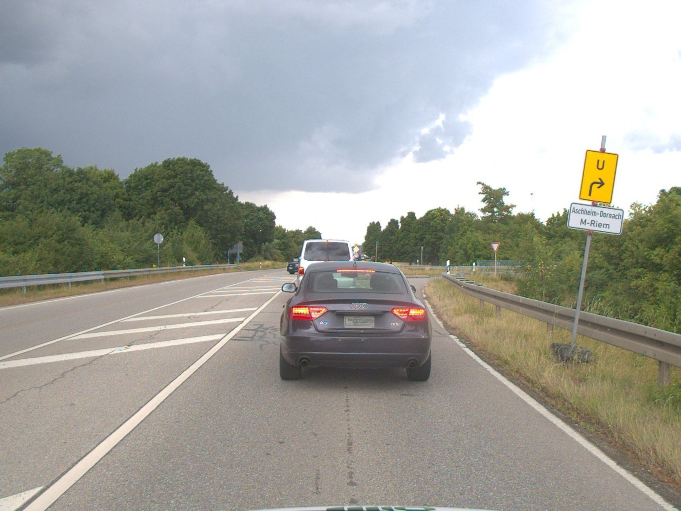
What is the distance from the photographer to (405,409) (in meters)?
6.96

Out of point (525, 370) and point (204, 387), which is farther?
point (525, 370)

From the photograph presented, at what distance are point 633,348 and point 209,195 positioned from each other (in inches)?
2814

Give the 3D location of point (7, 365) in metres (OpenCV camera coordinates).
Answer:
(-4.43, 1.39, 9.16)

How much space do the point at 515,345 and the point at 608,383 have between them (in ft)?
9.00

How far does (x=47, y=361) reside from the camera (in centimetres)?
951

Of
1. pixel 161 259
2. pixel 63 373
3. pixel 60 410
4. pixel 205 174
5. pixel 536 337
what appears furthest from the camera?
pixel 205 174

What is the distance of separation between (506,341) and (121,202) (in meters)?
72.8

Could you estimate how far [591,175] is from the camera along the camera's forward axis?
8762mm

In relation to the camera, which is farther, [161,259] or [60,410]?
[161,259]

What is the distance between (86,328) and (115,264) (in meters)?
23.3

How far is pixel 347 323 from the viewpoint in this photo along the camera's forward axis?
7517mm

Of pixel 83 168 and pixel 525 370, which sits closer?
pixel 525 370

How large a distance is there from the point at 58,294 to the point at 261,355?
15.5 meters

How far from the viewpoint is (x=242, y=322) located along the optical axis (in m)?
15.2

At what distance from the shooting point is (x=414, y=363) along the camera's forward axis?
298 inches

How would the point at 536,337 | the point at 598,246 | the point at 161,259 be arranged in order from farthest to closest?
the point at 161,259, the point at 598,246, the point at 536,337

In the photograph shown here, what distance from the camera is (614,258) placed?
33.7m

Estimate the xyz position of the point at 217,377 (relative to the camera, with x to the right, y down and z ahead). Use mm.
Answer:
(-1514, 1428, 8476)

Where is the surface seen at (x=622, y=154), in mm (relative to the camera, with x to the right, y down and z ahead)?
(3613, -1236, 8793)

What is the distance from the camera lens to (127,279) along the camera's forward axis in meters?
33.6

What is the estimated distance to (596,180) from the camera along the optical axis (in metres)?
8.75

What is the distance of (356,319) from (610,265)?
2869 cm
